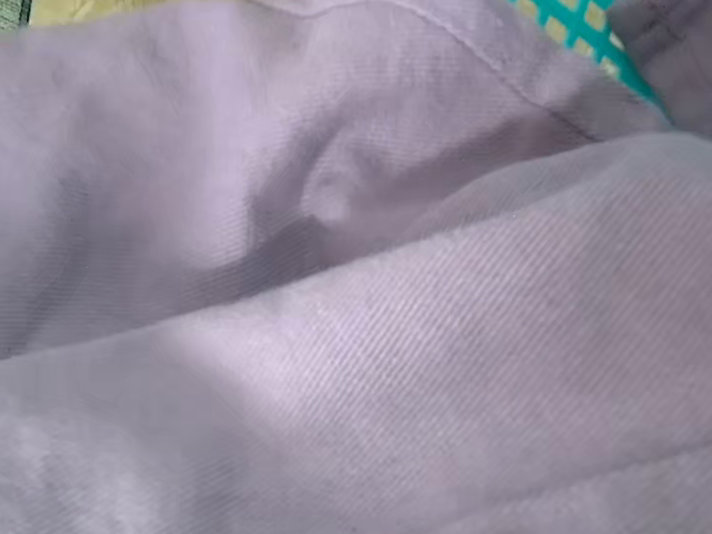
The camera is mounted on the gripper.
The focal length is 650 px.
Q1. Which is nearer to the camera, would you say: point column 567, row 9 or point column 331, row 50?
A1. point column 331, row 50

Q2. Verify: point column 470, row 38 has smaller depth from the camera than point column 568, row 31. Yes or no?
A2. Yes

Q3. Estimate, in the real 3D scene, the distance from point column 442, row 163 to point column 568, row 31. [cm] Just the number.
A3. 8.8

